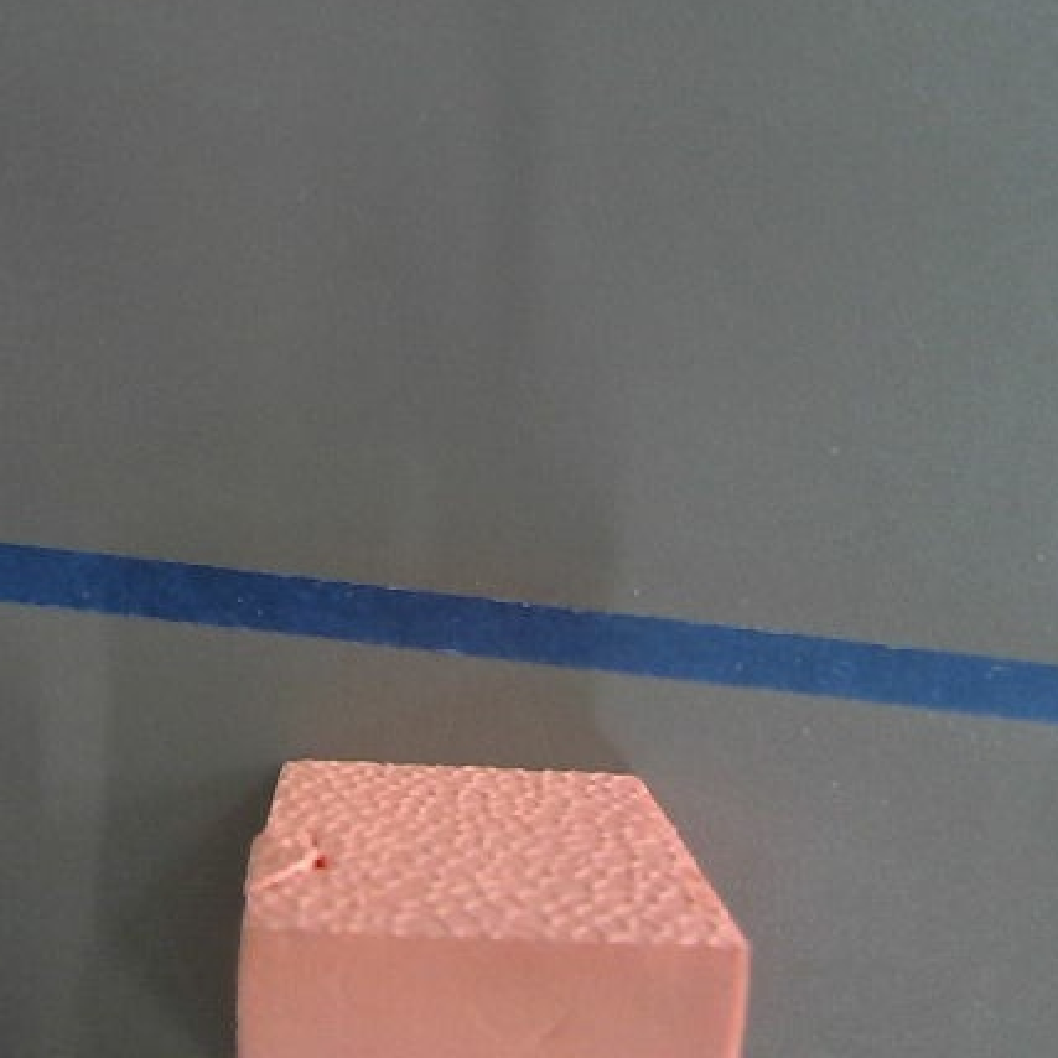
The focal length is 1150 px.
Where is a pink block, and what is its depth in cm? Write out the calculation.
Location: (442, 910)
Edge pixels: (246, 909), (724, 909)
Apparent size = 724 - 246 = 478 px
Real size ~ 5.8 cm
Distance = focal length * real size / apparent size = 1150 * 5.8 / 478 = 14.0 cm
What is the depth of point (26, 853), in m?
0.191
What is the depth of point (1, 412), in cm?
18.8
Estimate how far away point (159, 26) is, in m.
0.184
